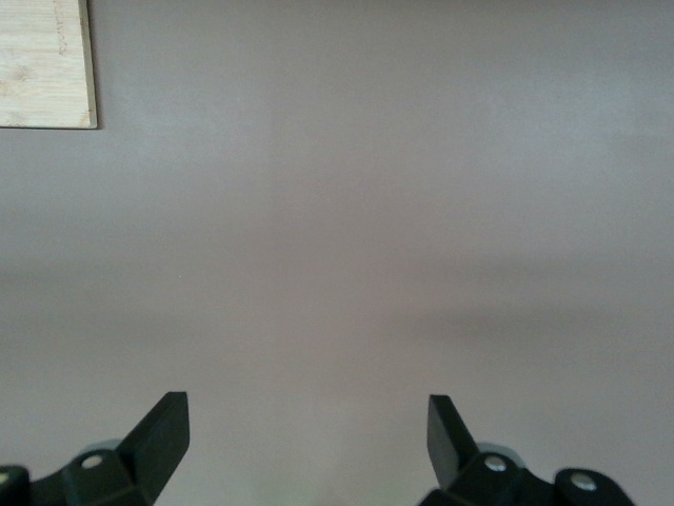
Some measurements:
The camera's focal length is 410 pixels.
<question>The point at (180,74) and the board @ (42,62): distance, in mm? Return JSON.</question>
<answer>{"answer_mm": 173}</answer>
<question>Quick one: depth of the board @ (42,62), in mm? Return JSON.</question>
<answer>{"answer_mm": 519}</answer>
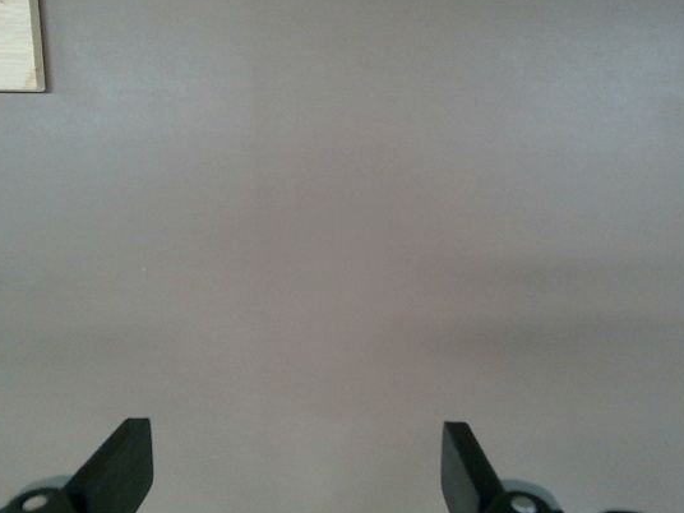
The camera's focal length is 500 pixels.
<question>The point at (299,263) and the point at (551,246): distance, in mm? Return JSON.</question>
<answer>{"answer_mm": 302}</answer>
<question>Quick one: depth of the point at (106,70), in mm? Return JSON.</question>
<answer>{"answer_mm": 544}</answer>
